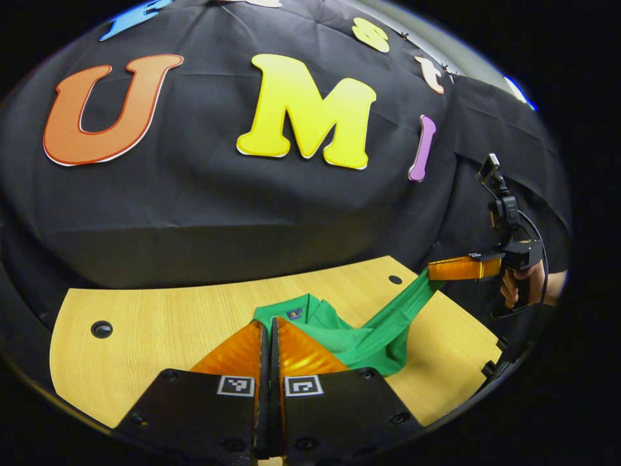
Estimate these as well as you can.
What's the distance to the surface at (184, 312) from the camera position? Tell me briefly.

It's about 0.349 metres away.

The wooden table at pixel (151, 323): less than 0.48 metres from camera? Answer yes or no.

yes

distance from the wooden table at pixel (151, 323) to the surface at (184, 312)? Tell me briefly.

I get 0.083 metres.

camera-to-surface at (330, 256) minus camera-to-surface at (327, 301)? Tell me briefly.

Around 0.116 metres, I think.

